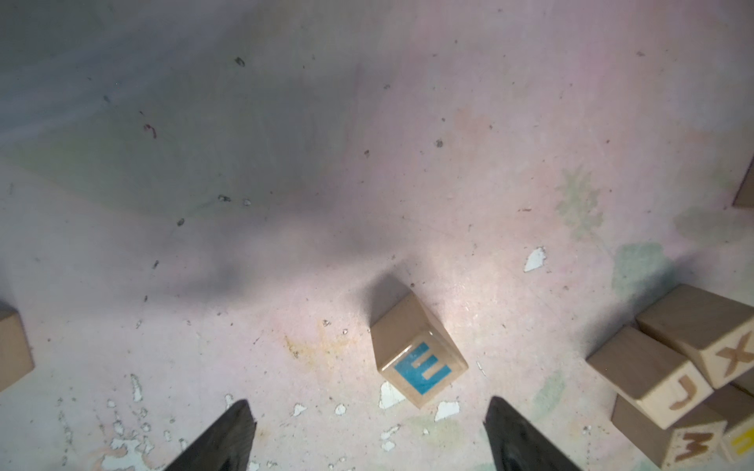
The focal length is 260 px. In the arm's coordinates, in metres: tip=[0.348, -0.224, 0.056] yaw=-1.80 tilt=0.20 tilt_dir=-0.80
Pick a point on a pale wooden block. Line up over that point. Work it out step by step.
Pale wooden block: at (679, 447)
Spot straight below the gripper: (360, 335)
Error right in the picture ≈ 0.163 m
Error up in the picture ≈ -0.054 m
Picture right, in the arm's axes = (cos(yaw), sin(yaw)) = (cos(-1.80), sin(-1.80)) = (-0.227, -0.974)
Picture up, in the arm's axes = (-sin(yaw), cos(yaw)) = (0.974, -0.227)
Move = error right × picture right + error up × picture up = 0.163 × (-0.227, -0.974) + (-0.054) × (0.974, -0.227) = (-0.090, -0.147) m
Target = tip + move = (0.348, -0.224) + (-0.090, -0.147) = (0.258, -0.371) m
Distance to move = √((-0.090)² + (-0.147)²) = 0.172 m
Lined up before the move (within 0.02 m)? 0.172 ≥ 0.02, so no
